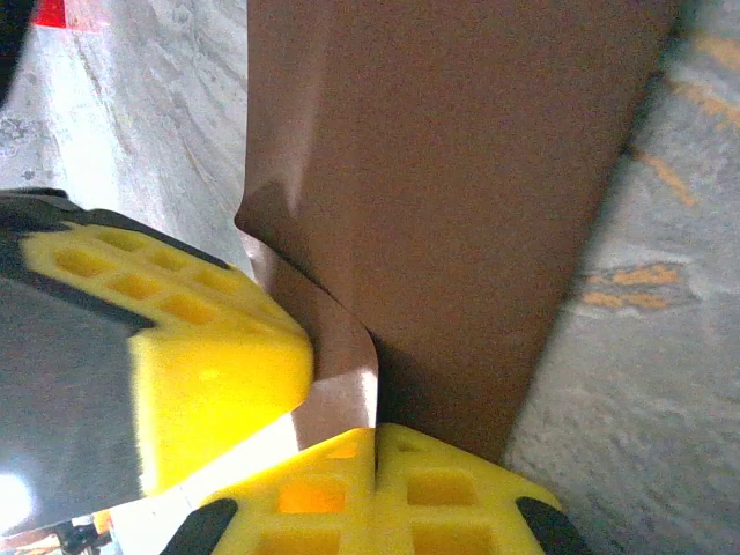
Operator: nearer the camera? the surface at x=523, y=258 or the surface at x=19, y=143
Robot: the surface at x=523, y=258
Operator: How much extra depth does the surface at x=102, y=150 have over the surface at x=289, y=365? Round it.
Robot: 17 cm
Operator: Estimate the real-world distance between the surface at x=19, y=143 and the surface at x=523, y=258. Round it.
Robot: 69 cm
Operator: how far is it the surface at x=102, y=150 to the surface at x=289, y=365
Round it.
Robot: 24 cm
Operator: The surface at x=182, y=509 is how far from the surface at x=73, y=370? Round it.
Robot: 25 cm
Operator: So how far away from us is the surface at x=360, y=476 in this picture? Round it.
Robot: 7 cm
Operator: At what distance from the camera does the surface at x=73, y=370 appear? Round it.
Robot: 8 cm
